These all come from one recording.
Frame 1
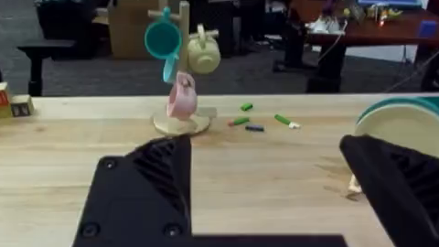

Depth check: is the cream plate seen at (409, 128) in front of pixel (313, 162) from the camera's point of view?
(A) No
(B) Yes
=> (B) Yes
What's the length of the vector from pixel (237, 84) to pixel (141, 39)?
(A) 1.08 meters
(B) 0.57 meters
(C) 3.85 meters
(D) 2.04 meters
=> (A) 1.08 meters
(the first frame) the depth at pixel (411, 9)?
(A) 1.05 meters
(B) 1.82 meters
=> (B) 1.82 meters
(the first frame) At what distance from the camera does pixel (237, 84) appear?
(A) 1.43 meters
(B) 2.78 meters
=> (B) 2.78 meters
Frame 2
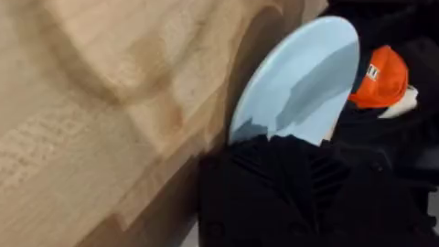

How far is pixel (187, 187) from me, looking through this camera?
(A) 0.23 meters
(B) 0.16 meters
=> (B) 0.16 meters
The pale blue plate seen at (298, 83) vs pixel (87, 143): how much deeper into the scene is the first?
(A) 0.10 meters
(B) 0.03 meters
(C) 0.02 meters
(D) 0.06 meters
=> (A) 0.10 meters
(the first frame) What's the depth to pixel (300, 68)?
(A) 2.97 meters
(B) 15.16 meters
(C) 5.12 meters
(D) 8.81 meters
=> (A) 2.97 meters
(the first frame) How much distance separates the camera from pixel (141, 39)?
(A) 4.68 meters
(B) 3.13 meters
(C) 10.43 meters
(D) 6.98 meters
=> (B) 3.13 meters
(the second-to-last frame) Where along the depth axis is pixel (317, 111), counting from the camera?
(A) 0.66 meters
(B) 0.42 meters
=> (A) 0.66 meters
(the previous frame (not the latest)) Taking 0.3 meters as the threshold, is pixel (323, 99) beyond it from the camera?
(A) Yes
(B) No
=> (A) Yes
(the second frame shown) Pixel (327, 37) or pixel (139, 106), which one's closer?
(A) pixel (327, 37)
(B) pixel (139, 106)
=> (B) pixel (139, 106)
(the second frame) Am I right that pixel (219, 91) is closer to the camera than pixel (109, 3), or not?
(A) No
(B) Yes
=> (A) No
